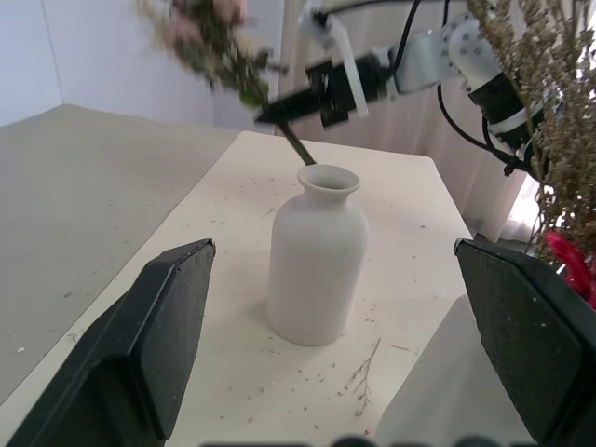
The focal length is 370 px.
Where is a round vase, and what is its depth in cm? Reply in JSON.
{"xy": [317, 255], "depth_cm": 25.8}
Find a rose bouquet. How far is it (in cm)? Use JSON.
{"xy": [220, 42], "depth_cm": 32.8}
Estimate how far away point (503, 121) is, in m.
0.355
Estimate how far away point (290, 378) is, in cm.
27.7
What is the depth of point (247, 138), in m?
0.730
